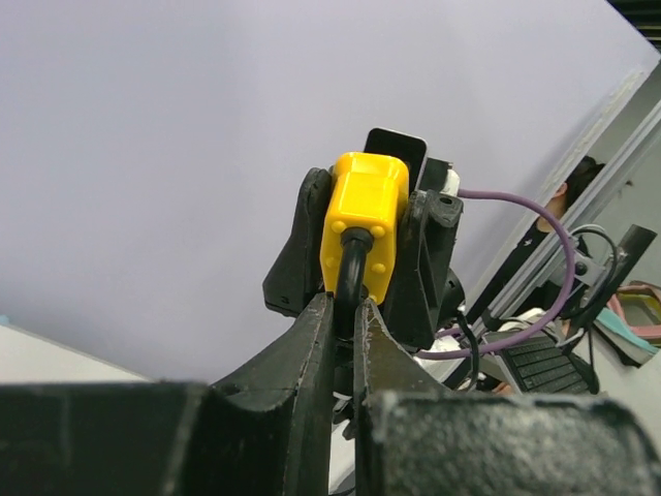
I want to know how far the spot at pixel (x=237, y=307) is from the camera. ~824mm.
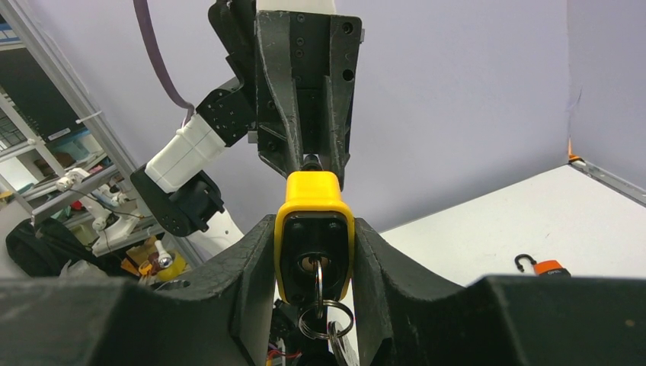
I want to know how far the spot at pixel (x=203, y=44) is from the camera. ~655mm.
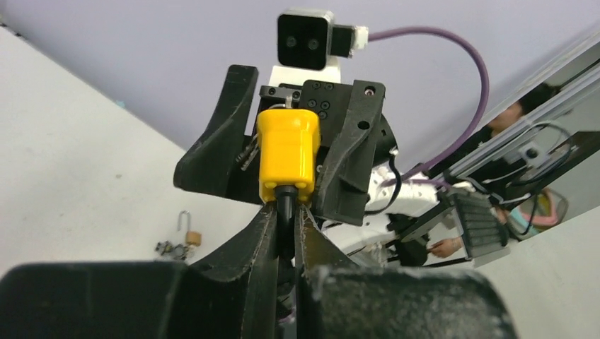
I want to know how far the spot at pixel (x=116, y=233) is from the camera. ~548mm.
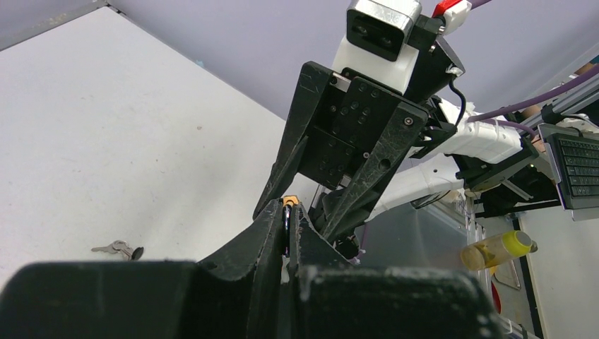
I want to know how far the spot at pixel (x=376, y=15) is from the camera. ~186mm.
